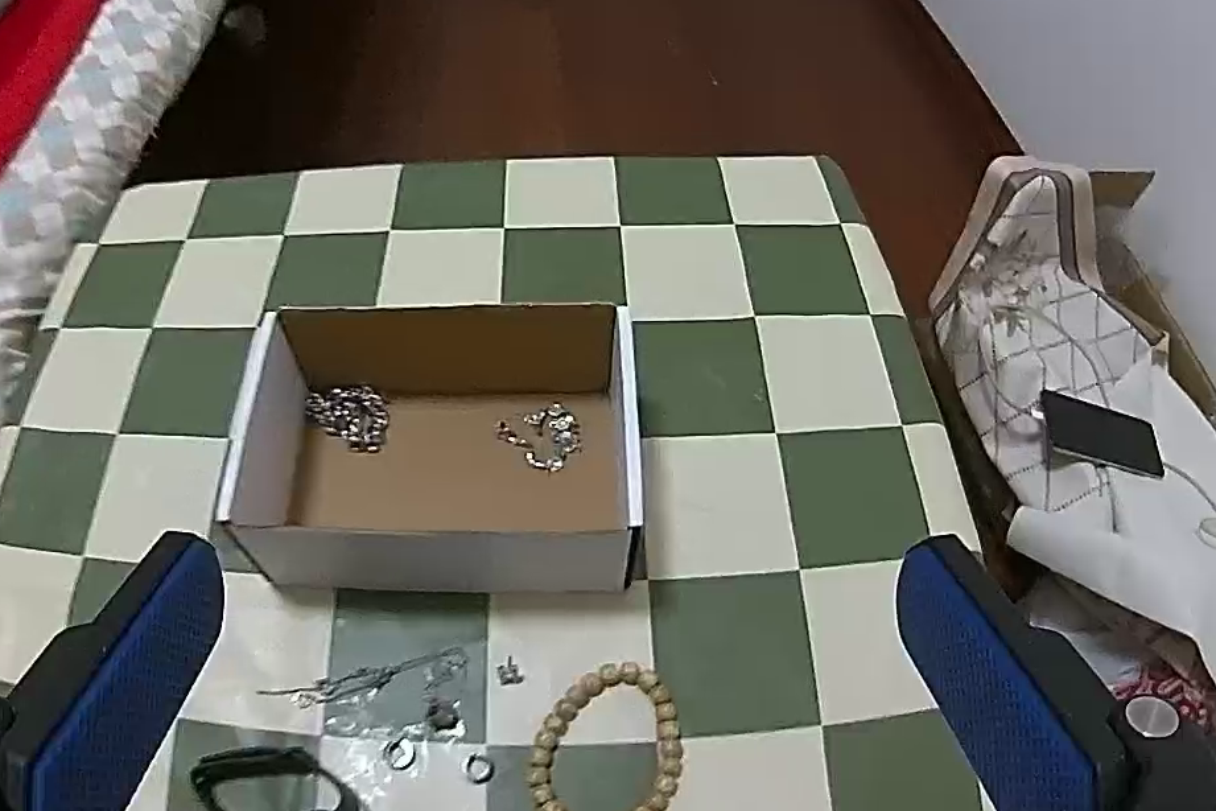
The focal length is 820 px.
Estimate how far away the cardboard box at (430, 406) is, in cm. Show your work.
Real span ≈ 13.2 cm
Endpoints: (430, 307), (430, 591)
Apparent span = 591 - 307 = 284 px
Depth = focal length × real span / apparent span = 820 × 13.2 / 284 = 38.1 cm
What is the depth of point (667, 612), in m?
0.349
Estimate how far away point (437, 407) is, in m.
0.421
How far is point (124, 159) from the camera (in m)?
0.631
